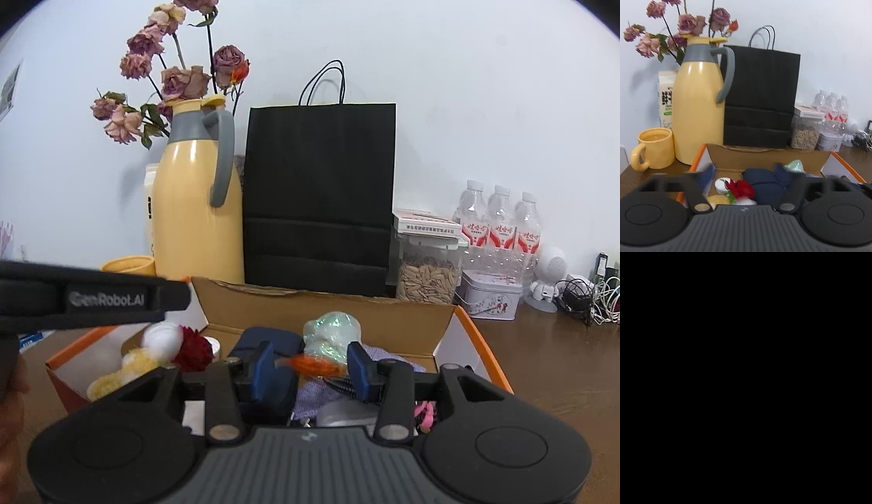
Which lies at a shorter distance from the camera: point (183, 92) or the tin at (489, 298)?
point (183, 92)
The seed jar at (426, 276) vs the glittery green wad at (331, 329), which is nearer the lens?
the glittery green wad
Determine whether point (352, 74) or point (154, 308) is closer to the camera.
point (154, 308)
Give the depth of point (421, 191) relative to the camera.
around 51 cm
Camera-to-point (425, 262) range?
around 42 cm
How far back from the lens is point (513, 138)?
around 42 cm
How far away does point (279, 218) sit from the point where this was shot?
around 47 cm
